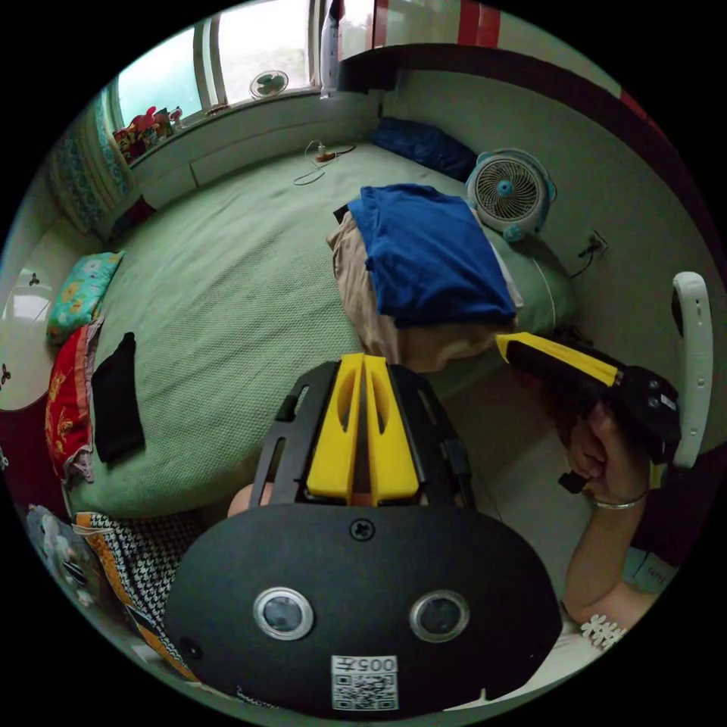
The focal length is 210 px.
What's the depth to pixel column 204, row 247?
[1] 75.0 cm [2] 335.8 cm [3] 158.7 cm [4] 710.5 cm
1
Which is farther away in this picture, pixel column 282, row 203 or pixel column 223, row 251?
[1] pixel column 282, row 203 [2] pixel column 223, row 251
1
What's the depth of pixel column 269, row 292 in this frame?
[1] 63.6 cm [2] 39.5 cm
1
What distance is there between pixel column 204, row 247 and pixel column 269, row 292?
[1] 122.4 cm [2] 13.6 cm [3] 28.3 cm [4] 58.8 cm
4
Camera distance of pixel column 197, row 246?
[1] 75.8 cm [2] 38.2 cm
1
the camera and pixel column 215, row 228 more than 60 cm apart?
[1] No [2] Yes
2
Find the distance between pixel column 223, row 251 and pixel column 245, row 213.
[1] 22.8 cm [2] 32.9 cm
2
